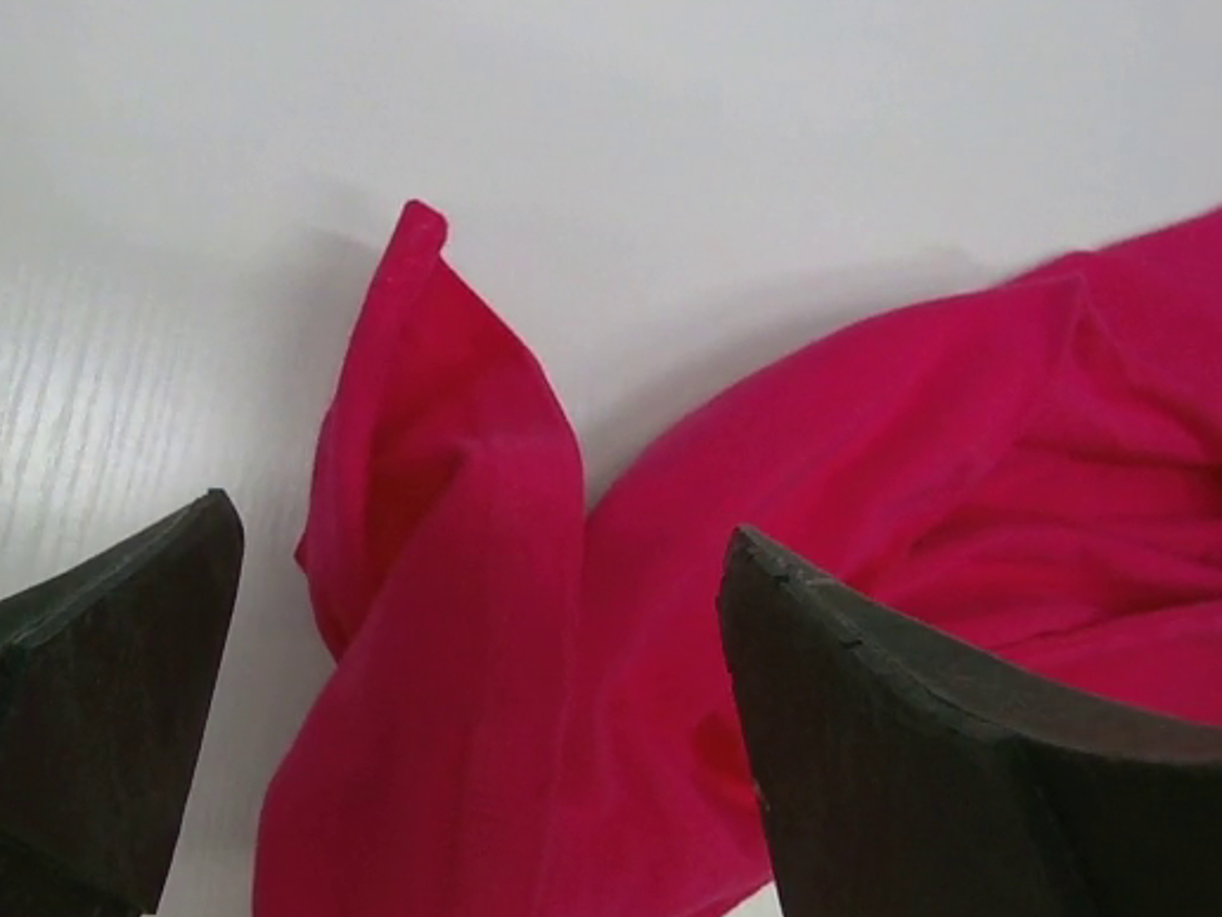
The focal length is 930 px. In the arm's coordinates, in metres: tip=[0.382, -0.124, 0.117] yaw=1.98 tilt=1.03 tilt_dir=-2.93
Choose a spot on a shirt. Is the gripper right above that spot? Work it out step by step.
Shirt: pixel (451, 638)
Spot straight below the gripper: (401, 550)
Offset right in the image ≈ 0.009 m
Offset up in the image ≈ -0.017 m
Image right, in the arm's axes = (cos(yaw), sin(yaw)) = (cos(1.98), sin(1.98)) = (-0.398, 0.917)
Image up, in the arm's axes = (-sin(yaw), cos(yaw)) = (-0.917, -0.398)
Move = offset right × image right + offset up × image up = 0.009 × (-0.398, 0.917) + (-0.017) × (-0.917, -0.398) = (0.012, 0.015) m
New position = tip + move = (0.382, -0.124) + (0.012, 0.015) = (0.394, -0.109) m
Length of the move = √(0.012² + 0.015²) = 0.019 m
Lined up (within 0.02 m)? 0.019 < 0.02, so yes
